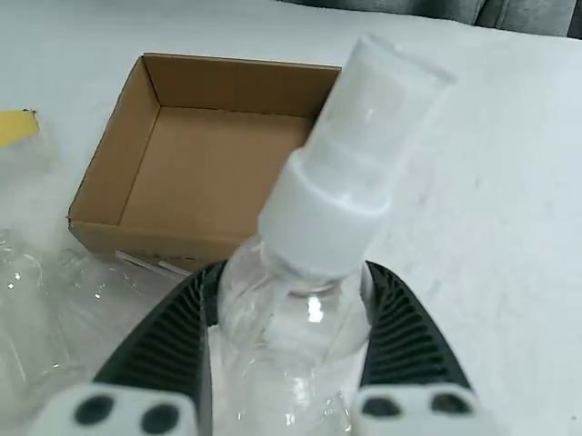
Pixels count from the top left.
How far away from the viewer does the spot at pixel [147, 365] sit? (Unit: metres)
Approx. 0.088 metres
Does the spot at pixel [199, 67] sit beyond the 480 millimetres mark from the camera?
No
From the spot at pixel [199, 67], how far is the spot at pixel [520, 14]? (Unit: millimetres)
Approx. 354 millimetres
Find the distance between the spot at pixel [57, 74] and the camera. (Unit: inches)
Approx. 15.3 inches
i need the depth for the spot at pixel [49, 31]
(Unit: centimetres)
Approx. 42.3 centimetres
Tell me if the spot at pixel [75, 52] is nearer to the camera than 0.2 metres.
No
